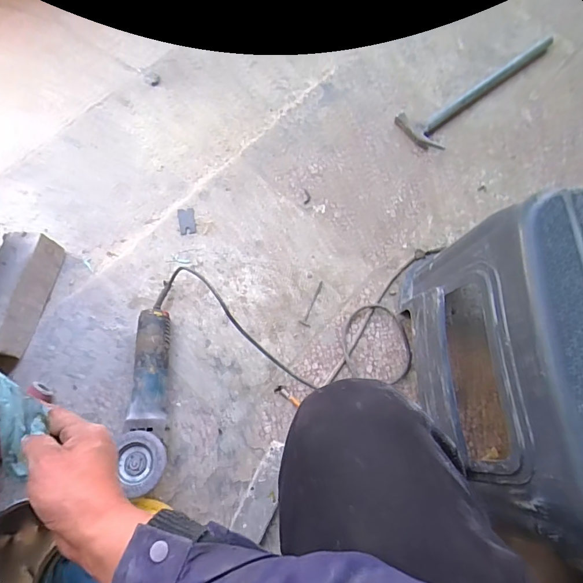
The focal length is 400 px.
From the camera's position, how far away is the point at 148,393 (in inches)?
25.57

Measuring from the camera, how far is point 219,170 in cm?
85.3

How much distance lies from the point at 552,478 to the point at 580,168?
77.1cm

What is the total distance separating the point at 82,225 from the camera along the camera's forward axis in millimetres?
812

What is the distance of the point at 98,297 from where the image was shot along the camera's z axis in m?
0.749

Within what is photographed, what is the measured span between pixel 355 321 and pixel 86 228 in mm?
567

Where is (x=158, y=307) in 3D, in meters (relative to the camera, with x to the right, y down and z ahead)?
(-0.241, 0.030, 0.728)

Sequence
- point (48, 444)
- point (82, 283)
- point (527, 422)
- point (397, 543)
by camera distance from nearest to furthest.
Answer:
point (397, 543), point (48, 444), point (527, 422), point (82, 283)

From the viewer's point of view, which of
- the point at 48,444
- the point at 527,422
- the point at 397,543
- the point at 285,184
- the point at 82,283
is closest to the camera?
the point at 397,543

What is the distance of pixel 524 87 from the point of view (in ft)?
3.175

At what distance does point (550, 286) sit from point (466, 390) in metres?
0.361

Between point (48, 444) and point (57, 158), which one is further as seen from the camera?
point (57, 158)

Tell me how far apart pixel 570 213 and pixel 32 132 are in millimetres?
1032

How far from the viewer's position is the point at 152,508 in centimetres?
62.5

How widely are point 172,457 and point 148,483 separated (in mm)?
96

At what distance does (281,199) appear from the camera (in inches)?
32.92

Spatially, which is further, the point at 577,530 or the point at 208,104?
the point at 208,104

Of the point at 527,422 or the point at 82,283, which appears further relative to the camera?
the point at 82,283

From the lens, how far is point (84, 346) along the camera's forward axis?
72.8 cm

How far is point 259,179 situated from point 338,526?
67.8 cm

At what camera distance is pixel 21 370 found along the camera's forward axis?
2.329 ft

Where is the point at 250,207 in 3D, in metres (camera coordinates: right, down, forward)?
(-0.085, -0.172, 0.826)

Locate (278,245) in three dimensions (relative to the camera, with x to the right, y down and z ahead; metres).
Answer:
(-0.026, -0.092, 0.804)
